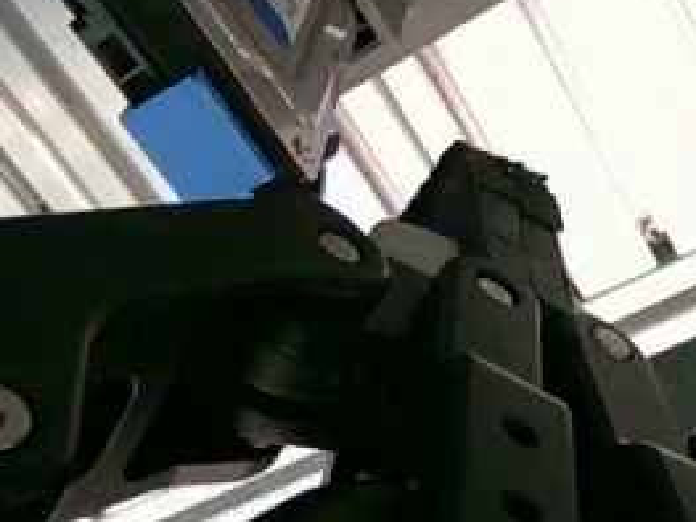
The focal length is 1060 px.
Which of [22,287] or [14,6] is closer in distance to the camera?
[22,287]

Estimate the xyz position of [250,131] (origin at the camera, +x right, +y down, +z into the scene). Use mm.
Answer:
(-19, -26, 214)

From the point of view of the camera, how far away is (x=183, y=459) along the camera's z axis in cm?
10.5

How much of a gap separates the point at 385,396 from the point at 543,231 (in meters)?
0.05

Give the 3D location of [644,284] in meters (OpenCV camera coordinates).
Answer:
(0.115, 0.009, 0.401)

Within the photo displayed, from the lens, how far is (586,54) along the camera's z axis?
35.9 centimetres

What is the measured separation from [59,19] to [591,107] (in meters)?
0.19

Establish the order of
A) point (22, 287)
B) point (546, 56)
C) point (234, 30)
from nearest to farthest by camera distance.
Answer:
1. point (22, 287)
2. point (234, 30)
3. point (546, 56)

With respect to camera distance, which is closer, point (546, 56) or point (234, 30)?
point (234, 30)

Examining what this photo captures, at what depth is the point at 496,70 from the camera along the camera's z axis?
1.199 feet

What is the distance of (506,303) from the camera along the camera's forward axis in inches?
4.79

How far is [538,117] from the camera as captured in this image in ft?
1.22

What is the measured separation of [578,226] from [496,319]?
286 mm

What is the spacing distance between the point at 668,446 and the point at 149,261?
2.25 inches

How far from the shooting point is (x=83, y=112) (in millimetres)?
389

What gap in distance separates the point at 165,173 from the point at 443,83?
173mm

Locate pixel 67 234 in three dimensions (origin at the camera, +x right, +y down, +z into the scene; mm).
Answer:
(-25, -2, 95)

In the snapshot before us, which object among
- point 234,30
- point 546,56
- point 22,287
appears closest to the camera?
point 22,287

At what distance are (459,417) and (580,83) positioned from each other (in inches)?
11.56

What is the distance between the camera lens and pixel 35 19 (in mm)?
373

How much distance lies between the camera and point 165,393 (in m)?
0.10

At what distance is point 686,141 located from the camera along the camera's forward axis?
1.220 ft
